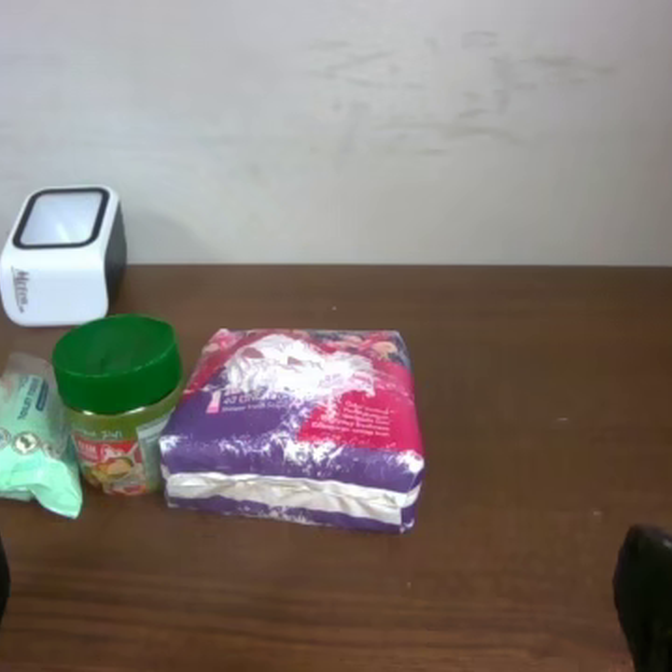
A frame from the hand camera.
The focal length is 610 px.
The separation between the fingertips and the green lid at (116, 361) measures 0.237 meters.
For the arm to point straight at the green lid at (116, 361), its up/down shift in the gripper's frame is 0.071 meters down.
